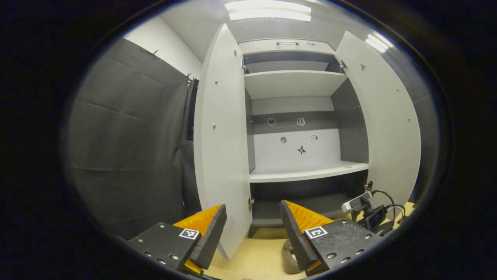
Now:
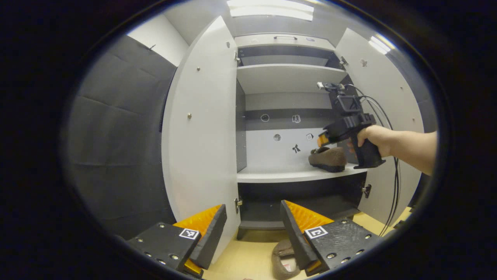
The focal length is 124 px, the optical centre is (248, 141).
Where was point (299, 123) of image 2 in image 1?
[304, 125]
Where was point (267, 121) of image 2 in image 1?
[273, 124]
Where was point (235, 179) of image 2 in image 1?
[247, 180]
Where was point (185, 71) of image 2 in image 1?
[206, 85]
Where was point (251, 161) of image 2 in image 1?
[260, 162]
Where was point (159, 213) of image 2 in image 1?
[171, 215]
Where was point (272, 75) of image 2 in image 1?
[277, 81]
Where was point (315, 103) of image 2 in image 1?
[318, 106]
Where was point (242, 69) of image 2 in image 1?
[249, 76]
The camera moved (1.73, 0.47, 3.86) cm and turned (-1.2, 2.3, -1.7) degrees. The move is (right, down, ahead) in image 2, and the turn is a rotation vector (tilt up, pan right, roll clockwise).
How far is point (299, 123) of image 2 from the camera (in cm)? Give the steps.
Match in image 1: (304, 125)
Lens distortion: too large to triangulate
Estimated depth ≈ 60.2 cm
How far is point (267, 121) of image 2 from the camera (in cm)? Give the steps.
Match in image 1: (273, 124)
Lens distortion: small
Corrected for the turn = (273, 124) rotated by (1.2, -2.3, 1.7) degrees = (268, 122)
Shift in x = 268 − 267 = 1 px, too small to triangulate
Estimated depth ≈ 61.9 cm
